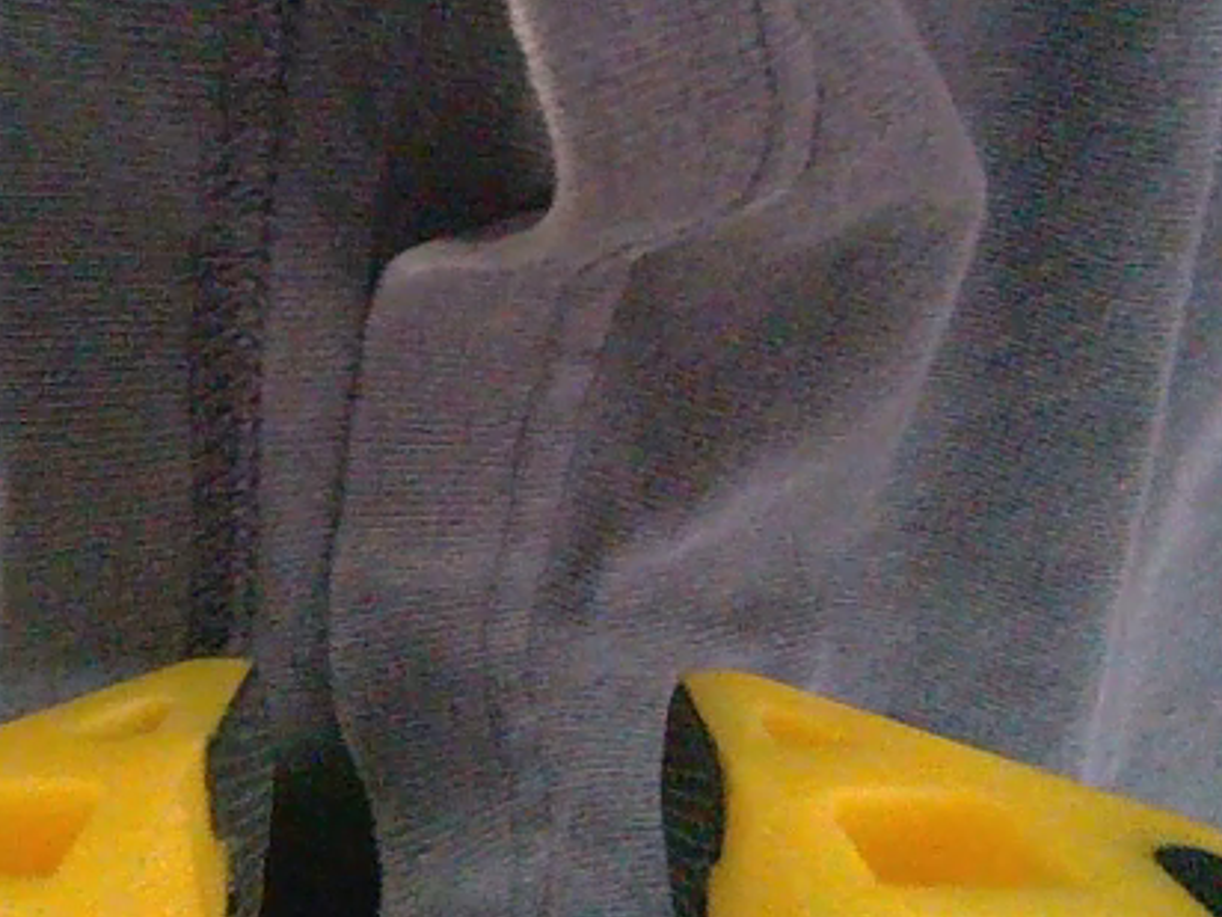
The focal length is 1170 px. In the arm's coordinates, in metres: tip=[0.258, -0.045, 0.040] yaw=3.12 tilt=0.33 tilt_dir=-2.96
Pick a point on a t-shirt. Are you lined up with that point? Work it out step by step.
T-shirt: pixel (508, 556)
Going straight down, the gripper lands at: (418, 619)
Offset right in the image ≈ 0.009 m
Offset up in the image ≈ 0.003 m
Image right, in the arm's axes = (cos(yaw), sin(yaw)) = (cos(3.12), sin(3.12)) = (-1.000, 0.022)
Image up, in the arm's axes = (-sin(yaw), cos(yaw)) = (-0.022, -1.000)
Move = offset right × image right + offset up × image up = 0.009 × (-1.000, 0.022) + 0.003 × (-0.022, -1.000) = (-0.009, -0.003) m
New position = tip + move = (0.258, -0.045) + (-0.009, -0.003) = (0.249, -0.048) m
Distance to move = √((-0.009)² + (-0.003)²) = 0.009 m
Lined up (within 0.02 m)? 0.009 < 0.02, so yes
